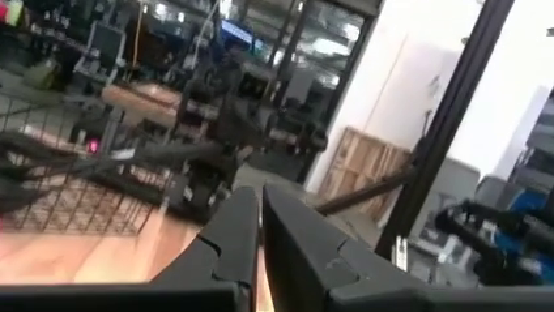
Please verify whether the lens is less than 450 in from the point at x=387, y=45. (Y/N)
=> Y
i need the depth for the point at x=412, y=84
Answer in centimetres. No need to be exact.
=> approx. 507 cm
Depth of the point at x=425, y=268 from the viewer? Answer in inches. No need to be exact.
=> approx. 125 in
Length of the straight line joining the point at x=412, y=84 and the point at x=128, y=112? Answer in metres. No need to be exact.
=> approx. 3.84 m
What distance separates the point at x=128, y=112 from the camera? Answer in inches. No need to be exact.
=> approx. 80 in
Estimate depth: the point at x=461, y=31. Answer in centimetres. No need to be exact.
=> approx. 501 cm
